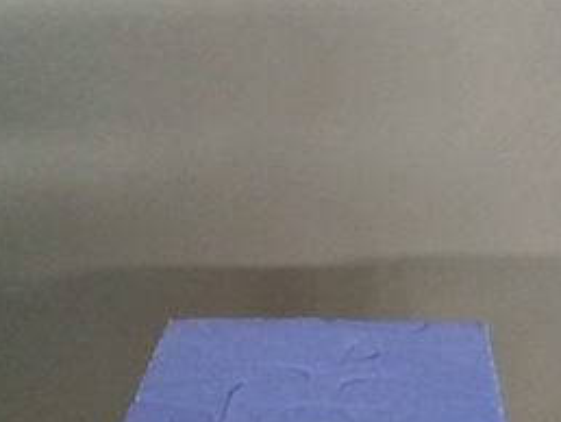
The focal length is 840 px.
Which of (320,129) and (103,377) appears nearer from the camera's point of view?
(320,129)

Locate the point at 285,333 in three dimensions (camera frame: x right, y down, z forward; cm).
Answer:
(0.1, 2.3, 15.8)

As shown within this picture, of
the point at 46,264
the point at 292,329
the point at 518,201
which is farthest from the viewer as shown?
the point at 46,264

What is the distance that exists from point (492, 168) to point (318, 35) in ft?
0.179

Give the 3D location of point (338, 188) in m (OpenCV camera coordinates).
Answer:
(0.015, -0.006, 0.216)

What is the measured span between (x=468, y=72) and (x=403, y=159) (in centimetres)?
2.7

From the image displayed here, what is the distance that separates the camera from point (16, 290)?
9.28 inches

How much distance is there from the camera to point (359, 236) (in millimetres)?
219

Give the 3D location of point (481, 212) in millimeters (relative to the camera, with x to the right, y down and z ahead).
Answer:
(52, 0, 213)

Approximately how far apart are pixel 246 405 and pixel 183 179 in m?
0.095

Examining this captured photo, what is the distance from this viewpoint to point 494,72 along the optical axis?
0.662ft

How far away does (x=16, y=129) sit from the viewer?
0.222m

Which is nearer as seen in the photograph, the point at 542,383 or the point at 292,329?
the point at 292,329

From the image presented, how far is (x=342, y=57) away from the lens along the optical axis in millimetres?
206

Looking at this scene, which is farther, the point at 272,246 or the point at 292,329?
the point at 272,246

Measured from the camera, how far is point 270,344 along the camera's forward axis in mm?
155

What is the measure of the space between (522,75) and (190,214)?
9.2 centimetres

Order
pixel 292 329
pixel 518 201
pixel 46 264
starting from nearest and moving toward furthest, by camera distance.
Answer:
pixel 292 329, pixel 518 201, pixel 46 264

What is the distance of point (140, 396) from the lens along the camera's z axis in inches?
5.58

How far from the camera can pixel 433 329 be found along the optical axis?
0.512 feet

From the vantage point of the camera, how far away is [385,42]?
0.203 meters

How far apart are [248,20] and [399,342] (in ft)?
0.307

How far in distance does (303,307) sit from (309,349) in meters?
0.075
